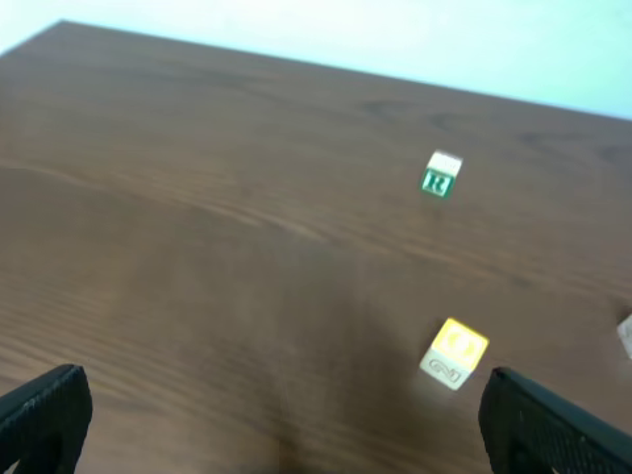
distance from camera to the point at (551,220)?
44.4 cm.
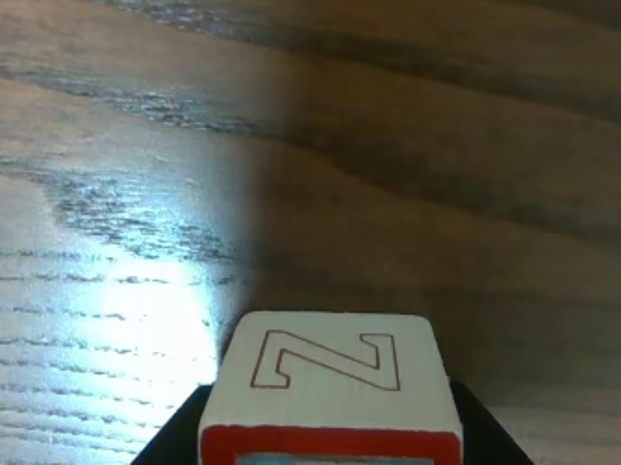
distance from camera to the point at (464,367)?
9.8 cm.
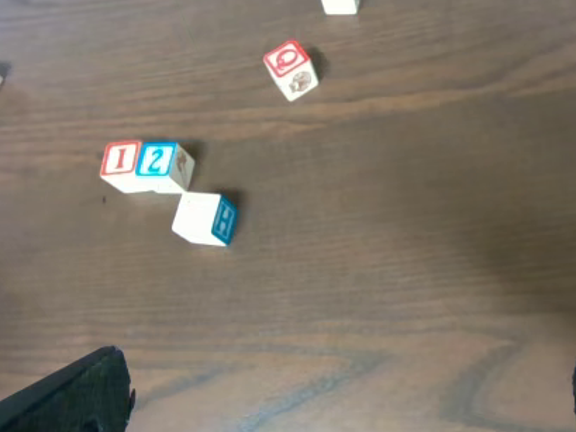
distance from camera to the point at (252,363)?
30.9 cm.
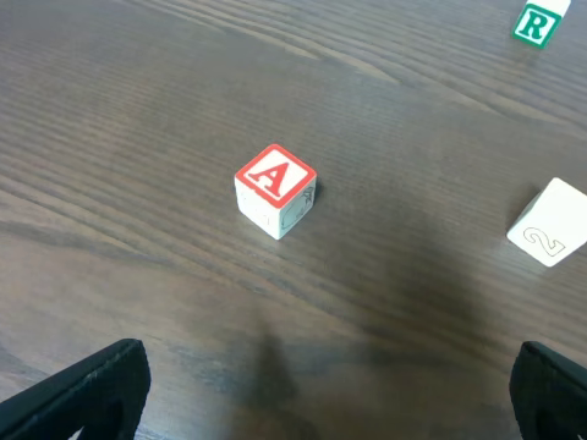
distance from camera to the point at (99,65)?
27.7 cm.
